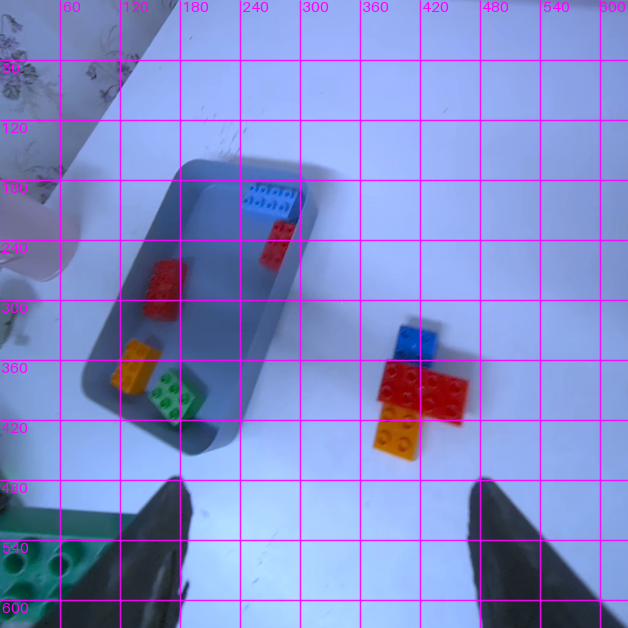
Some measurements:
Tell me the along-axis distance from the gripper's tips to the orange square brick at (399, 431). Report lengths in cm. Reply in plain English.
In the pointing direction, the distance still to close between the jaws and the orange square brick at (399, 431) is 17.2cm.
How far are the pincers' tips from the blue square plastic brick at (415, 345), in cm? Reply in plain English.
The blue square plastic brick at (415, 345) is located 25.6cm from the end effector's fingertips.
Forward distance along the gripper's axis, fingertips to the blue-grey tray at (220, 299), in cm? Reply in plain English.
The approach depth from the fingertips to the blue-grey tray at (220, 299) is about 32.4cm.
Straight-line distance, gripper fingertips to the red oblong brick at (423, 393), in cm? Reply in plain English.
The distance from the fingertips to the red oblong brick at (423, 393) is 23.4cm.
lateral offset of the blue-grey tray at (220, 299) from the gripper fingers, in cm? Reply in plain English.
The left-right offset of the blue-grey tray at (220, 299) with respect to the end effector is 11.4cm to the left.
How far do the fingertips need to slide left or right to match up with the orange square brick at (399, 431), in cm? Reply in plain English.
The side offset from the fingertips to the orange square brick at (399, 431) works out to 5.8cm to the right.
